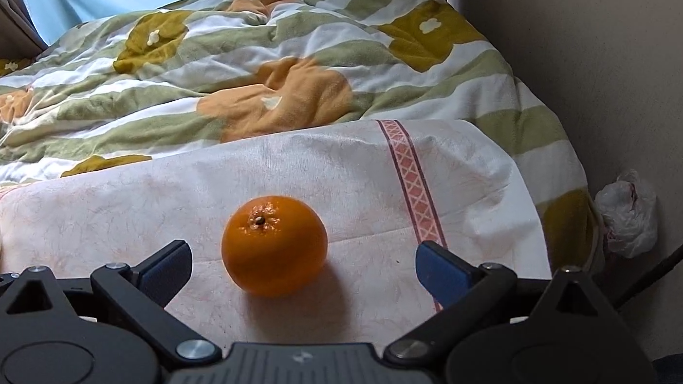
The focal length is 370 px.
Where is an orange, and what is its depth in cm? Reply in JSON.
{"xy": [275, 240], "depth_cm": 18.8}
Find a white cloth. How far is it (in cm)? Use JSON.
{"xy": [353, 172], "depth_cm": 26.7}
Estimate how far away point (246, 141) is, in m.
0.32
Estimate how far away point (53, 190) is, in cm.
32.5
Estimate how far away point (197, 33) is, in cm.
79.1
